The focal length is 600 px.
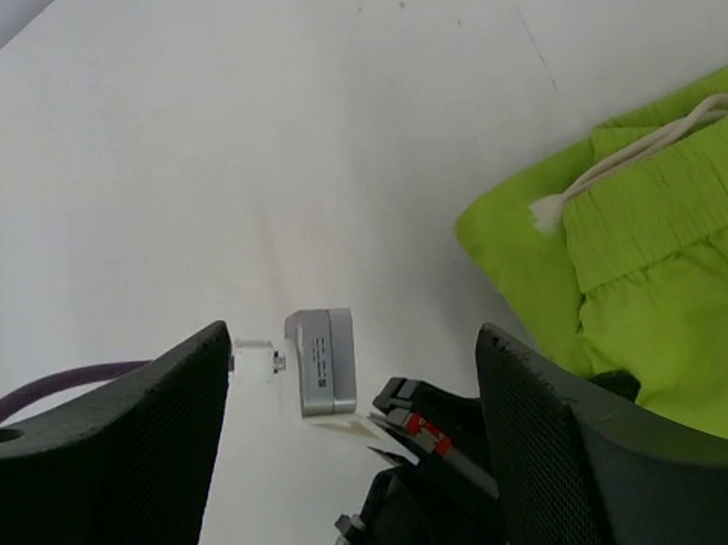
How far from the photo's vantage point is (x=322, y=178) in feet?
1.497

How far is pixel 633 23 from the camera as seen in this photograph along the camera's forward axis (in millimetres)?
359

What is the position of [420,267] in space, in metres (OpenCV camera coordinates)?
(0.038, -0.004, 0.419)

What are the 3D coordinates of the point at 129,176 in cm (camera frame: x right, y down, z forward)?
(-22.4, -9.2, 56.0)

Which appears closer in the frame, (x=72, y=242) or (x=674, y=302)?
(x=674, y=302)

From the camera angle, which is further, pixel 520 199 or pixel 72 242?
pixel 72 242

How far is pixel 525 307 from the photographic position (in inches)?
13.93

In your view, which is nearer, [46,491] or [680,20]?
[46,491]

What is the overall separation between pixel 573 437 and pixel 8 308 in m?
0.709

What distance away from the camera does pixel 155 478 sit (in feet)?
0.296

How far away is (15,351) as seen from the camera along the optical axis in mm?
645

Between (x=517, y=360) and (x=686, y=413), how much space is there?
0.235m

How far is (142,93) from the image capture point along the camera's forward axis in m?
0.553

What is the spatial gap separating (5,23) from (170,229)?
1.099 ft

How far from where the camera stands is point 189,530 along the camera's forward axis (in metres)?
0.108

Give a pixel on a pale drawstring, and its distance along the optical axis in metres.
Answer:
(622, 161), 0.331 metres

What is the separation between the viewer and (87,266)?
1.930ft

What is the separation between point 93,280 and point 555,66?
462 mm

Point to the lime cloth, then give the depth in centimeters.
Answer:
(713,299), 30.4 centimeters
